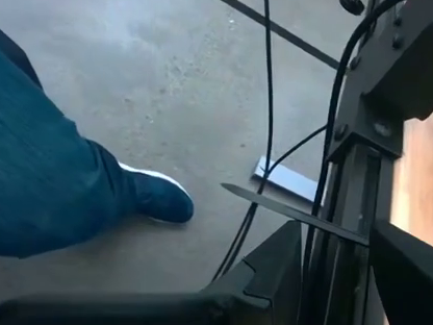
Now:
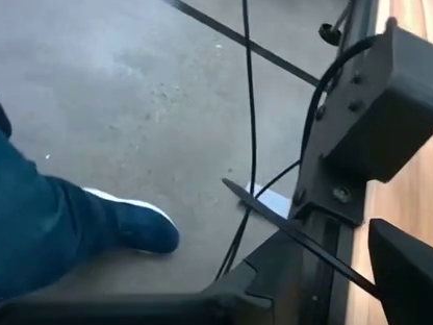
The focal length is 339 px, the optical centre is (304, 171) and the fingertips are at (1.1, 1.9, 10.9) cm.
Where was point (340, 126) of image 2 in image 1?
[383, 63]
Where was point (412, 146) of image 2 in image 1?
out of view
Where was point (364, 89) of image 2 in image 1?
[405, 29]
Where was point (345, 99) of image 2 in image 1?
[385, 41]
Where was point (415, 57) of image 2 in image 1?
out of view
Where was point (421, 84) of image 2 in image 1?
out of view
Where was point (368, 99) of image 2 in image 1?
[412, 35]
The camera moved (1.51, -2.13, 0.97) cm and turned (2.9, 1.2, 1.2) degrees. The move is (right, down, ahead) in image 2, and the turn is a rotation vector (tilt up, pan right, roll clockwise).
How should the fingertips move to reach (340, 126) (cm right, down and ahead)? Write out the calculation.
In image 1: (383, 63)
Lens distortion: small
With the camera's turn undone = (383, 63) rotated by (-2.9, -1.2, -1.2) degrees = (372, 81)
Parallax in y = 81 - 126 = -45 px
Pixels from centre = 81 - 171 = -90 px
Depth = (focal length × move down - pixels from centre × move ahead) / parallax = (339 × (-2.13) - (-90) × 0.97) / (-45) = (-722.07 - (-87.3)) / (-45) = -634.77 / (-45) = 14.1 cm
Right of the camera = (x - centre x) × depth / focal length = (340 - 304) × 14.1 / 339 = 1.5 cm
Down from the camera = (y - centre y) × depth / focal length = (126 - 171) × 14.1 / 339 = -1.9 cm
From the fingertips = (right, down, depth) - fingertips = (1.5, -1.9, 14.1) - (1.1, 1.9, 10.9) = (0.4, -3.8, 3.2) cm
Between the fingers? no
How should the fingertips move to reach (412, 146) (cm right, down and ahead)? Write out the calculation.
In image 1: out of view, so can't triangulate
Estimated depth ≈ 12.7 cm
Right of the camera = (x - centre x) × depth / focal length = (412 - 304) × 12.7 / 339 = 4.0 cm
Down from the camera = (y - centre y) × depth / focal length = (146 - 171) × 12.7 / 339 = -0.9 cm
From the fingertips = (right, down, depth) - fingertips = (4.0, -0.9, 12.7) - (1.1, 1.9, 10.9) = (2.9, -2.8, 1.8) cm
Between the fingers? no
